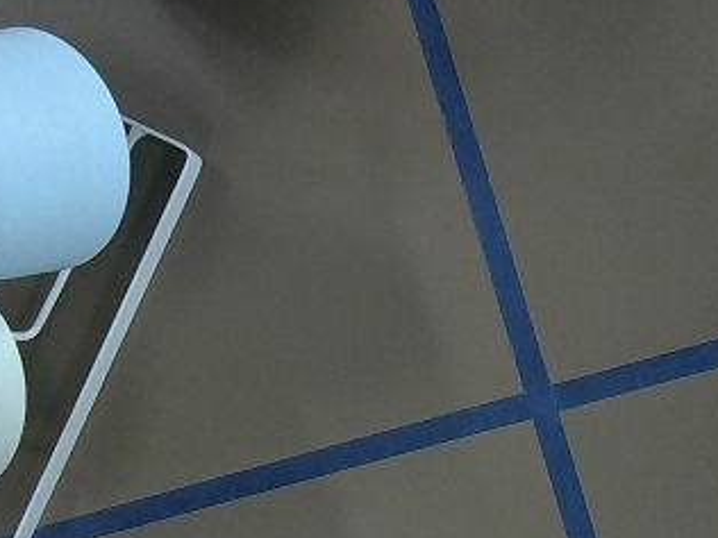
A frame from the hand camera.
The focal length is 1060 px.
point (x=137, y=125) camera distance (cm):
40.7
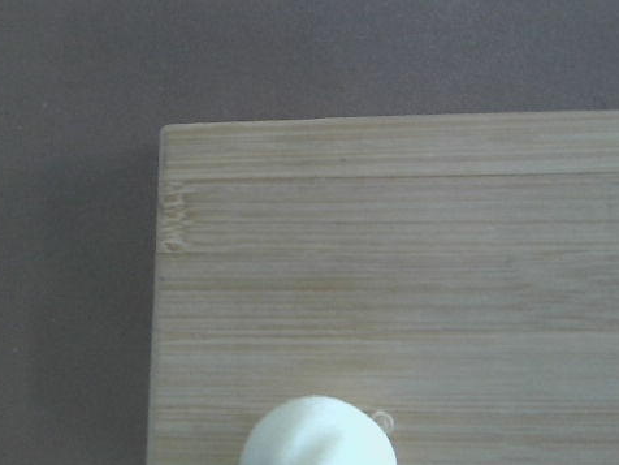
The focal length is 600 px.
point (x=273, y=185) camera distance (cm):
18.5
